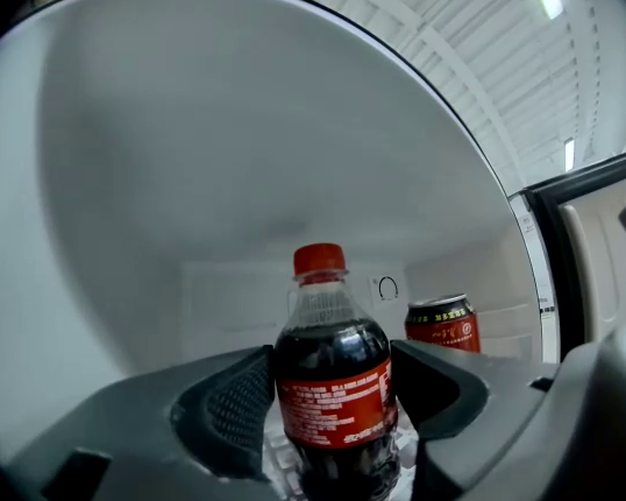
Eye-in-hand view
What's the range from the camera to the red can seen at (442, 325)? 10.3 centimetres.
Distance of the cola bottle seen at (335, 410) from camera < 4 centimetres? Nope.
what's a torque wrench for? It tightens bolts or nuts to a set torque.
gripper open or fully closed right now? It's partly open, with a jaw on either side of the bottle.
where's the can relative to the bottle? to its right, further back
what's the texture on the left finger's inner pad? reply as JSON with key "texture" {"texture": "fine mesh-like grid"}
